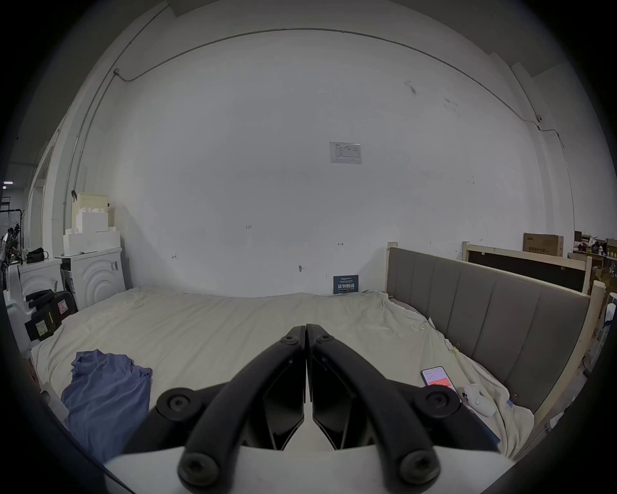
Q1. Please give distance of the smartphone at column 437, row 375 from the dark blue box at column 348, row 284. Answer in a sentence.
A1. The distance from the smartphone at column 437, row 375 to the dark blue box at column 348, row 284 is 0.879 meters.

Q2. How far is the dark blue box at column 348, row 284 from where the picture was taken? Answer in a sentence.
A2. The camera is separated from the dark blue box at column 348, row 284 by 1.218 meters.

